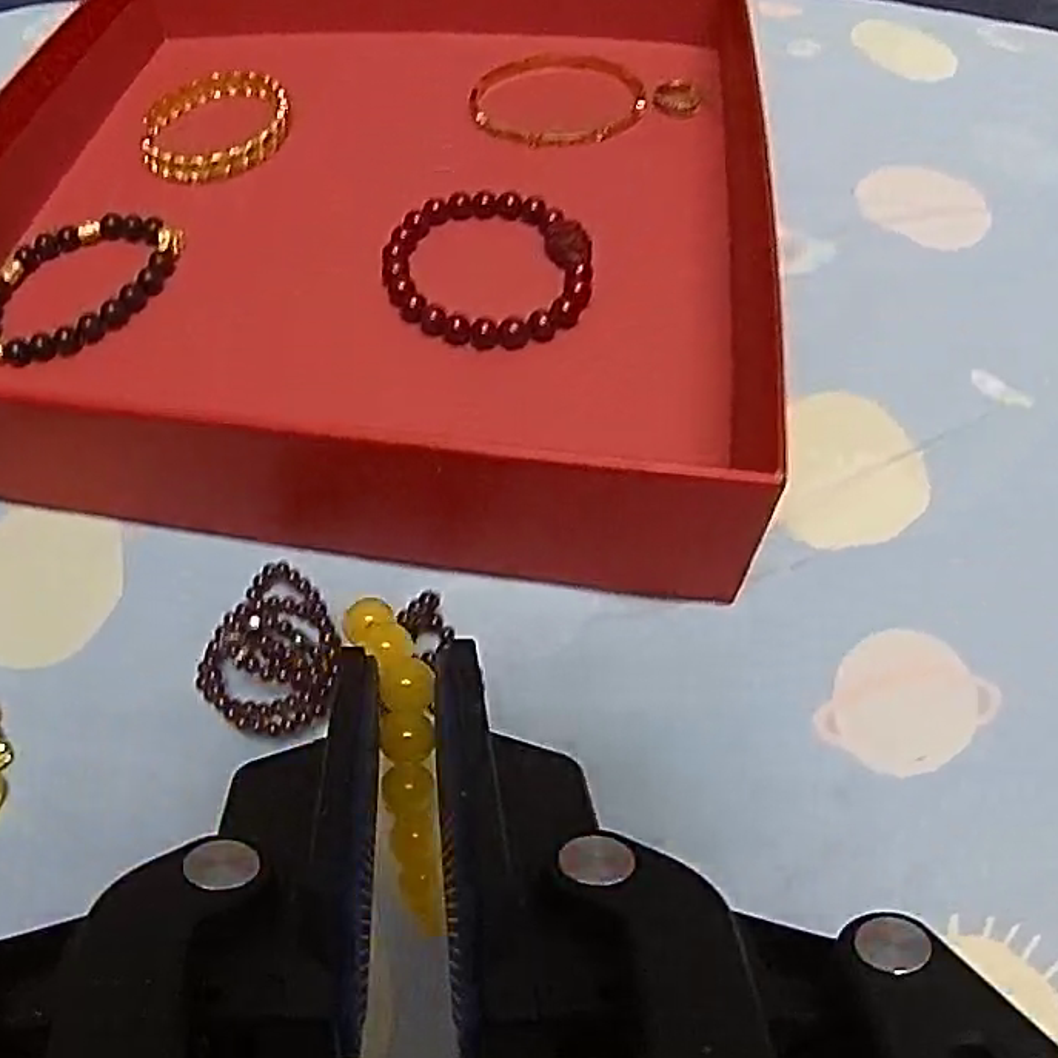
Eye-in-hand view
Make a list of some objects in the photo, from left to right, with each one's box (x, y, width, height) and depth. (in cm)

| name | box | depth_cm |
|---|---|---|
| black bead bracelet | [196, 562, 252, 176] | 21.0 |
| dark red bead bracelet | [383, 191, 210, 159] | 26.7 |

